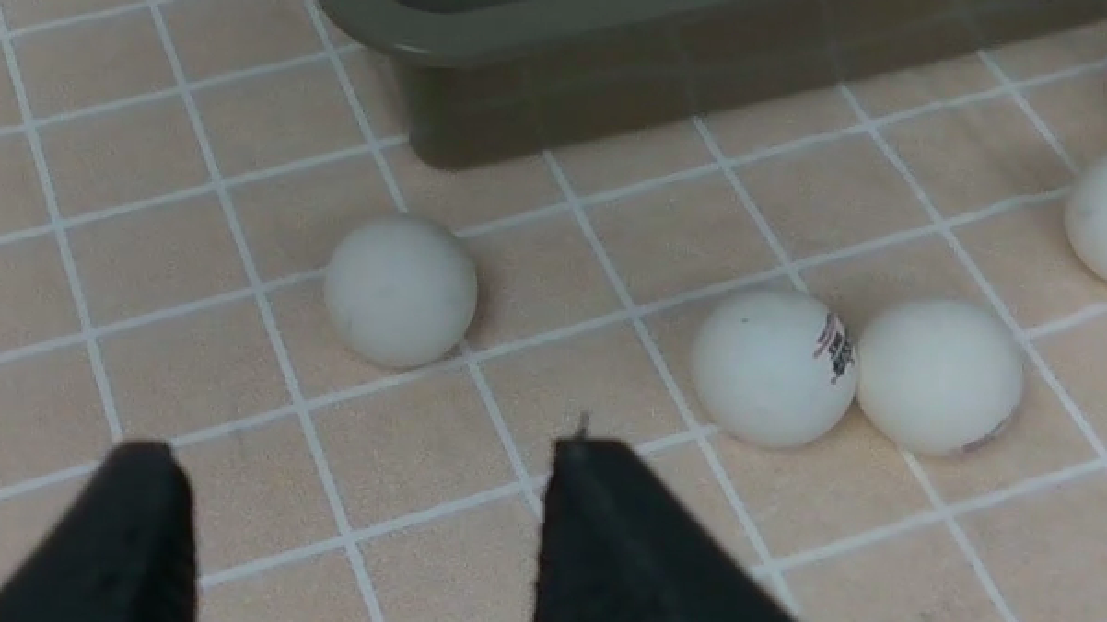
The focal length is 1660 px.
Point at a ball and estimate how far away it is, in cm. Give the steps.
Location: (772, 361)
Opposite edges: (691, 368), (857, 368)
Size in the image = 857 − 691 = 166 px
True size ≈ 3.9 cm
Distance = focal length × true size ÷ size in the image = 1660 × 3.9 ÷ 166 = 39.0 cm
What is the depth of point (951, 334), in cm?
40.8
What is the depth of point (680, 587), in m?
0.093
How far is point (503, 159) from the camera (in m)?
0.486
